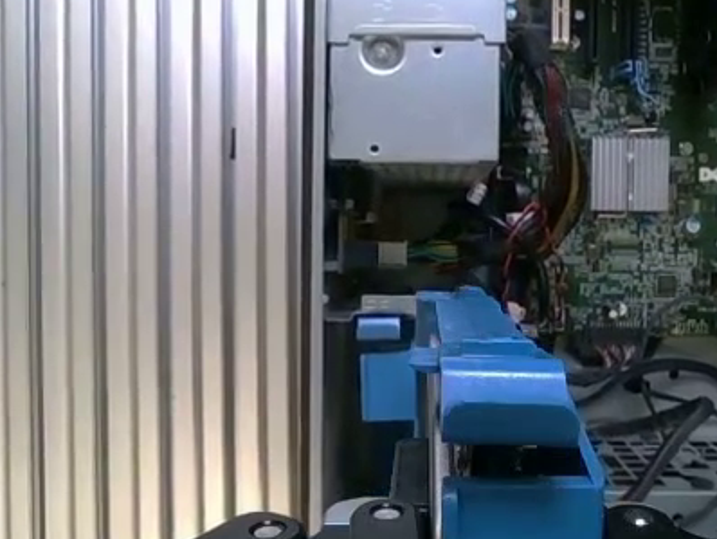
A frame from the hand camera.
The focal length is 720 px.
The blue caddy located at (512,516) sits 9.9 cm from the camera.
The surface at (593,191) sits 38.8 cm from the camera.
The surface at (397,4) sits 25.9 cm from the camera.
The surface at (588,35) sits 38.8 cm from the camera.
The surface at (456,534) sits 9.9 cm from the camera.
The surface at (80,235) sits 44.7 cm from the camera.
